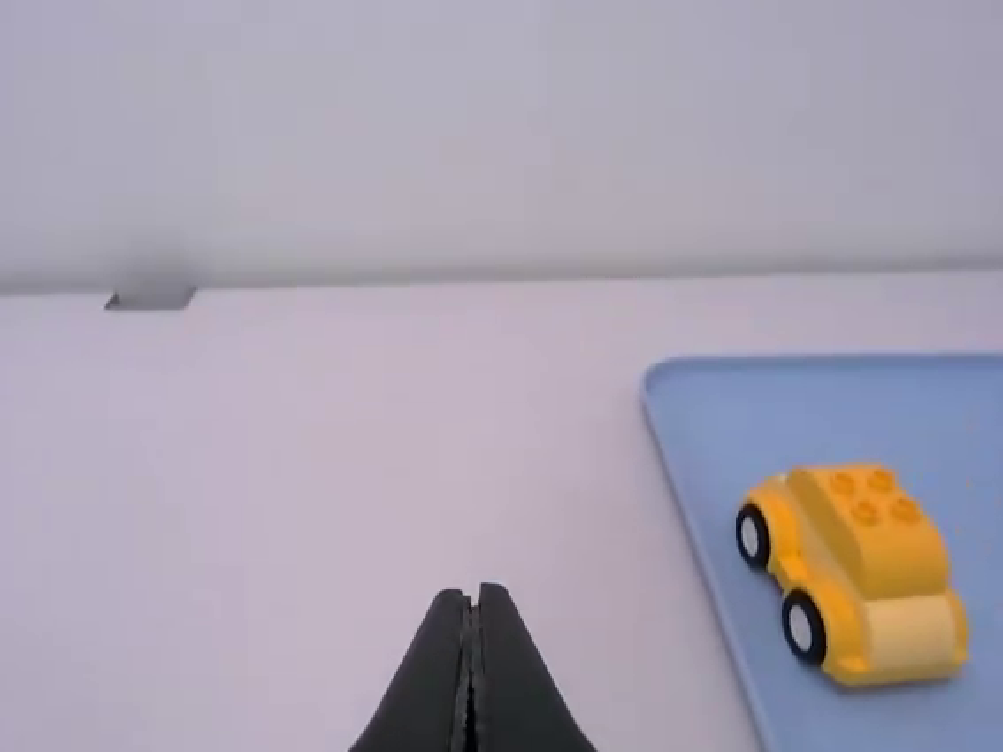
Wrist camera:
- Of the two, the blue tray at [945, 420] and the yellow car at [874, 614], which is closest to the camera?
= yellow car
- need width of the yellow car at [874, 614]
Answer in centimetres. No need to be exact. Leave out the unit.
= 6
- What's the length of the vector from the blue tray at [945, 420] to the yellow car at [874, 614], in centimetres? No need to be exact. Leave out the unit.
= 21
